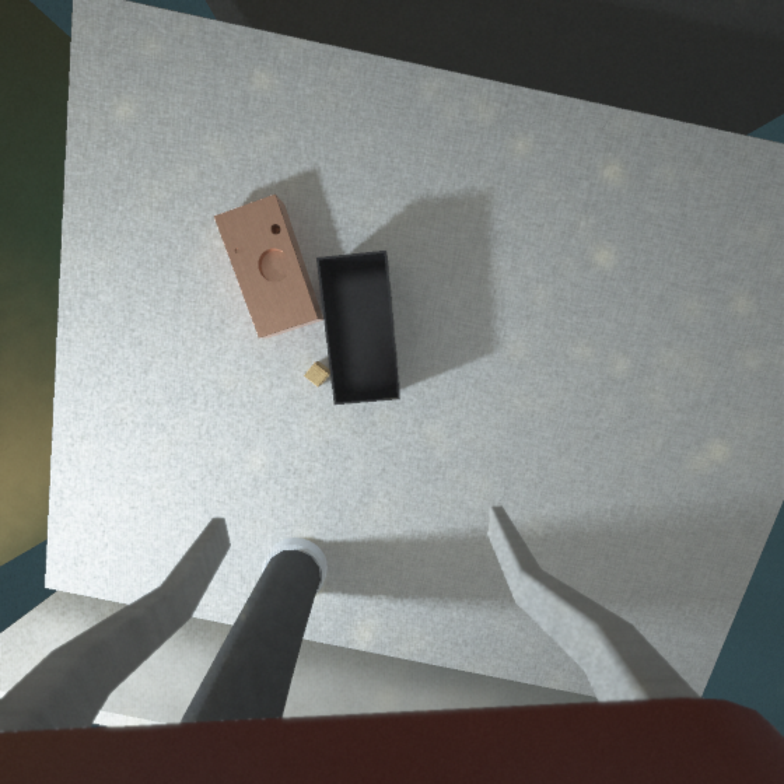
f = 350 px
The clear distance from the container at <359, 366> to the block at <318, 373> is 1 centimeter.
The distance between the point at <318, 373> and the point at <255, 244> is 17 centimeters.
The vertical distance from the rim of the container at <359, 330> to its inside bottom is 7 centimeters.
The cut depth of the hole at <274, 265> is 1 centimeter.
